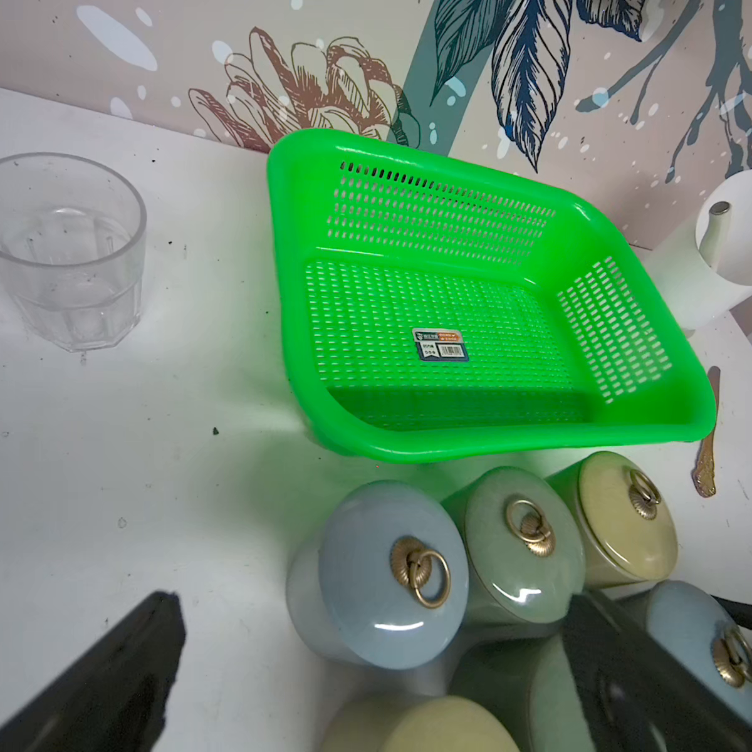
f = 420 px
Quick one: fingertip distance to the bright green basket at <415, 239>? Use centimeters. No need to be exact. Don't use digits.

Thirty-six centimetres.

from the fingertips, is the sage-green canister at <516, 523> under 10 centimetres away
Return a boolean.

False

